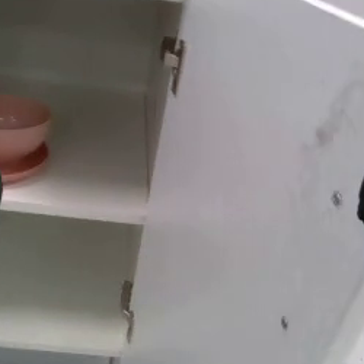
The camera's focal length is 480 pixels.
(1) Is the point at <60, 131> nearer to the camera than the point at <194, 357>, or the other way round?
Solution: The point at <194, 357> is closer to the camera.
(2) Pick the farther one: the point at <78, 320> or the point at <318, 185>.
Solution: The more distant is the point at <78, 320>.
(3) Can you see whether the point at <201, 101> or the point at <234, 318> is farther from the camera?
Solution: Probably the point at <201, 101>.
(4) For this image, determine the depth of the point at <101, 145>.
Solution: Its depth is about 80.7 centimeters.
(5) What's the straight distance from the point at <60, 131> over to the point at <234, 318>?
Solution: Roughly 55.0 centimeters.
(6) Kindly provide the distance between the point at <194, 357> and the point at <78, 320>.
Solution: Close to 42.1 centimeters.
